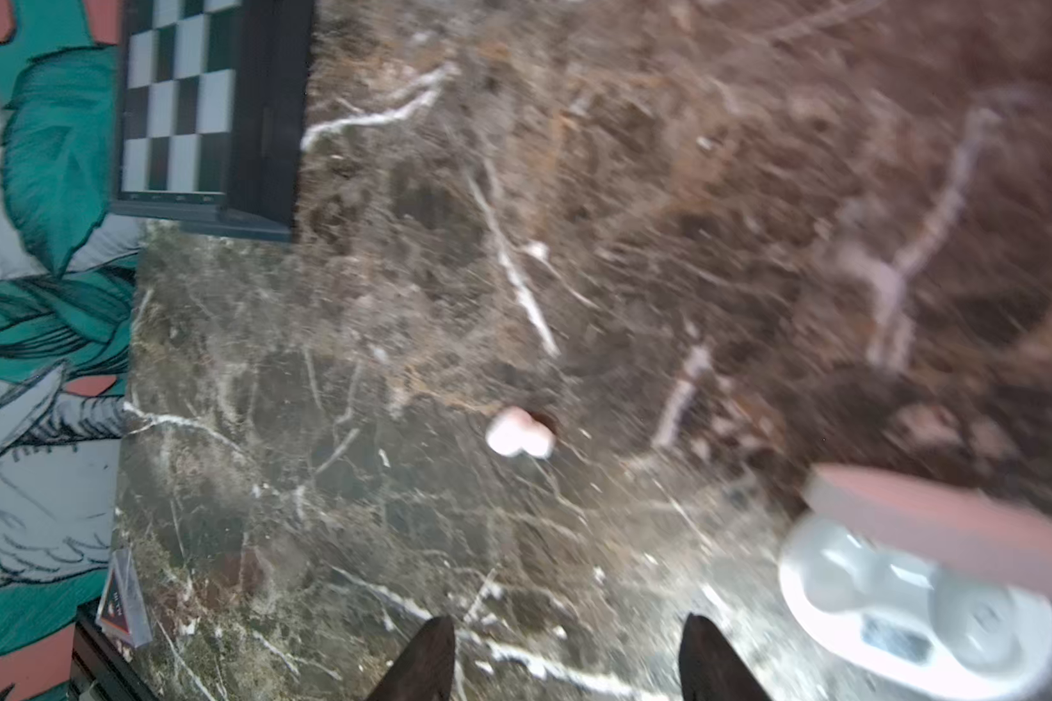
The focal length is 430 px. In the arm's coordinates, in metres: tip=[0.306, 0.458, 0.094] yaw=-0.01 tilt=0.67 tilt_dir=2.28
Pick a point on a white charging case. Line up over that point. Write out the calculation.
White charging case: pixel (949, 637)
Where the gripper would land: (652, 541)
Error right in the image ≈ 0.083 m
Error up in the image ≈ -0.009 m
Image right, in the arm's axes = (cos(yaw), sin(yaw)) = (cos(-0.01), sin(-0.01)) = (1.000, -0.010)
Image up, in the arm's axes = (-sin(yaw), cos(yaw)) = (0.010, 1.000)
Move = error right * image right + error up * image up = 0.083 * (1.000, -0.010) + (-0.009) * (0.010, 1.000) = (0.083, -0.010) m
Target = tip + move = (0.306, 0.458) + (0.083, -0.010) = (0.389, 0.448) m
Length of the move = sqrt(0.083^2 + (-0.010)^2) = 0.084 m
Already lined up (within 0.02 m)? 0.084 >= 0.02, so no
